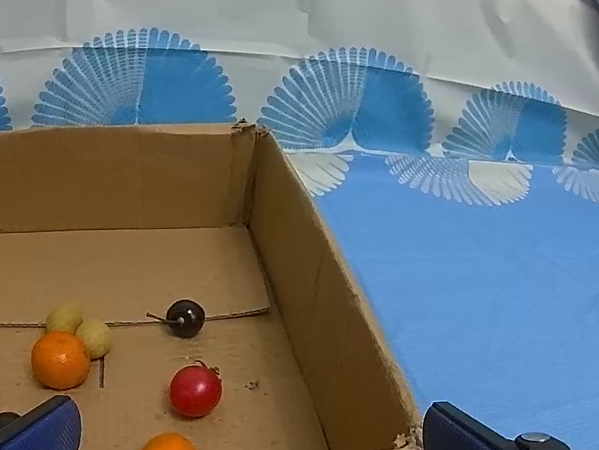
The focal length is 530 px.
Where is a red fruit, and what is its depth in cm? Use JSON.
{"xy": [196, 386], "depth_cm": 30.2}
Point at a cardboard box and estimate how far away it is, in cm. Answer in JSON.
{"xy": [125, 221], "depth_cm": 47.6}
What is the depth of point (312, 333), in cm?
32.2
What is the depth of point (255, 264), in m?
0.444
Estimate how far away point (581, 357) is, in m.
0.405
